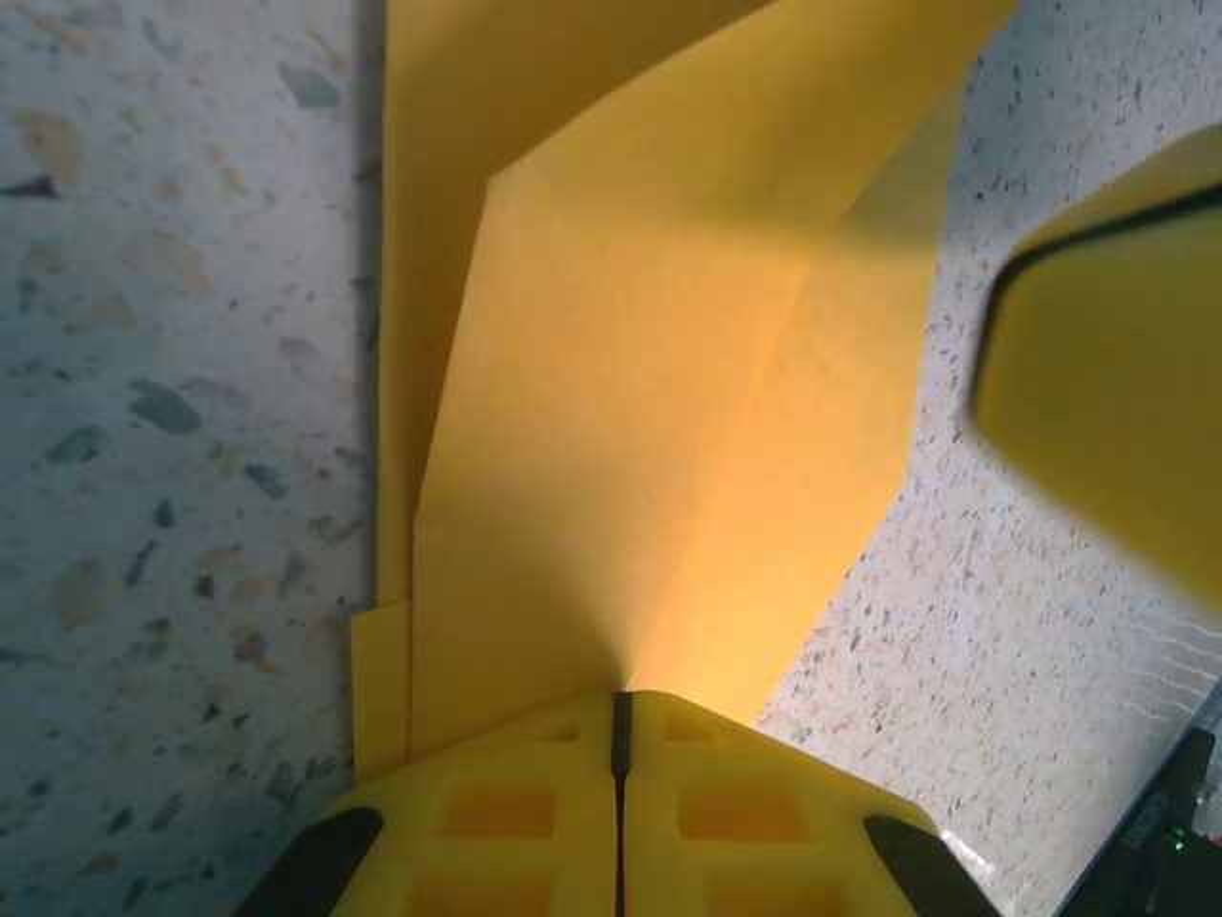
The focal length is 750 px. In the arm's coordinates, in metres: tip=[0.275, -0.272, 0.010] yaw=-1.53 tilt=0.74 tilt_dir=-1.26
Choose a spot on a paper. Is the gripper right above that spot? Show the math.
Paper: at (650, 384)
Going straight down, the gripper lands at: (609, 722)
Gap right in the picture ≈ 0.005 m
Gap up in the picture ≈ 0.044 m
Picture right, in the arm's axes = (cos(yaw), sin(yaw)) = (cos(-1.53), sin(-1.53)) = (0.041, -0.999)
Picture up, in the arm's axes = (-sin(yaw), cos(yaw)) = (0.999, 0.041)
Move = gap right · picture right + gap up · picture up = 0.005 · (0.041, -0.999) + 0.044 · (0.999, 0.041) = (0.044, -0.003) m
Target = tip + move = (0.275, -0.272) + (0.044, -0.003) = (0.319, -0.275) m
Length of the move = √(0.044² + (-0.003)²) = 0.044 m
Lined up (within 0.02 m)? 0.044 ≥ 0.02, so no
